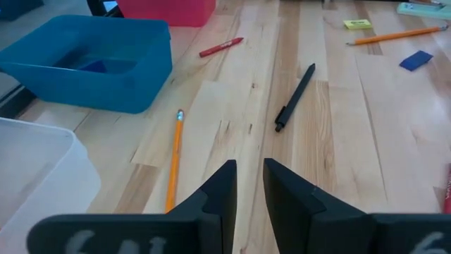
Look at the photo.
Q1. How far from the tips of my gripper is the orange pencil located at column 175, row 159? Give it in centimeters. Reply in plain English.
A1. The gap from the gripper tips to the orange pencil located at column 175, row 159 is around 14.8 cm.

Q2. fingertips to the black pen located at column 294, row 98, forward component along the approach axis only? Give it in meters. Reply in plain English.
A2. The forward offset of the black pen located at column 294, row 98 from the gripper's fingertips along the gripper's pointing direction is 0.190 m.

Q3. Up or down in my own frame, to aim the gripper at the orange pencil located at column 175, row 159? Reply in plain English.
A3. To aim directly at the orange pencil located at column 175, row 159, the end effector must shift, in its own frame, down.

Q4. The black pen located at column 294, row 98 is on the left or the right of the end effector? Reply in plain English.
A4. The side of the gripper that the black pen located at column 294, row 98 is on is the right.

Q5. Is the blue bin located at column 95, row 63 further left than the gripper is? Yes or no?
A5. yes

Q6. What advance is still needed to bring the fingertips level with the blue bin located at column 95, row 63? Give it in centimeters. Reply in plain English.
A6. The along-axis distance from the fingertips to the blue bin located at column 95, row 63 works out to 25.2 cm.

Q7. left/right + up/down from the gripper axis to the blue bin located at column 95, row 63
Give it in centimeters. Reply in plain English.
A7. The sideways and vertical offset from the gripper's axis to the blue bin located at column 95, row 63 is 20.8 cm to the left and 3.2 cm up.

